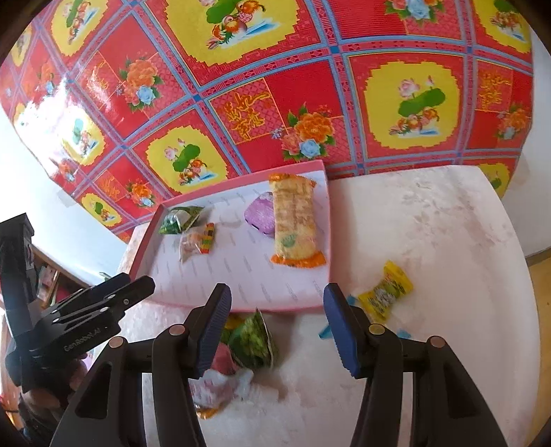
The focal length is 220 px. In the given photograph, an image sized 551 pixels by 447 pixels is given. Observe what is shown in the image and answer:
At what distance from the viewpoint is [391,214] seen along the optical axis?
0.20 metres

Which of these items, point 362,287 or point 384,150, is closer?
point 362,287

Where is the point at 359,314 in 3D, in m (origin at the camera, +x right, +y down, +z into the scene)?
(0.037, 0.040, 0.084)

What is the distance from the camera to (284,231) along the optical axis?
0.664 feet

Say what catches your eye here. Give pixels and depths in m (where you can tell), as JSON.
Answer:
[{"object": "yellow candy", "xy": [385, 290], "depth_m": 0.148}, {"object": "long orange-ended cracker pack", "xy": [296, 221], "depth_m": 0.204}, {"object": "pink-white wrapper", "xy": [222, 383], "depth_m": 0.116}, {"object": "shallow pink-rimmed box", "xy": [243, 304]}, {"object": "green packet", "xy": [179, 219], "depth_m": 0.279}, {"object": "purple case", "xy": [260, 214], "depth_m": 0.246}]

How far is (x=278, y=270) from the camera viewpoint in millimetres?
214

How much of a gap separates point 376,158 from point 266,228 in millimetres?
159

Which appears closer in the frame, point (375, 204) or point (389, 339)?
point (389, 339)

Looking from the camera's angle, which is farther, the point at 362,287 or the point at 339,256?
the point at 339,256

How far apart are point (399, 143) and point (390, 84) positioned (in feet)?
0.25

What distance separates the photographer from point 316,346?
15.7 centimetres

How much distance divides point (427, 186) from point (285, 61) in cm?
20.2

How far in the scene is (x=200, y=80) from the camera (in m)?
0.18

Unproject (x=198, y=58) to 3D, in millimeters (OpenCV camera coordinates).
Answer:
(-76, -165, 158)

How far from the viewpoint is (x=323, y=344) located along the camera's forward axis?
0.16 m

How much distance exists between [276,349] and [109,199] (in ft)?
1.34

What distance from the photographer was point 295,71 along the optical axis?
0.17 meters

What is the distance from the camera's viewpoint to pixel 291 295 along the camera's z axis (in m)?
0.19
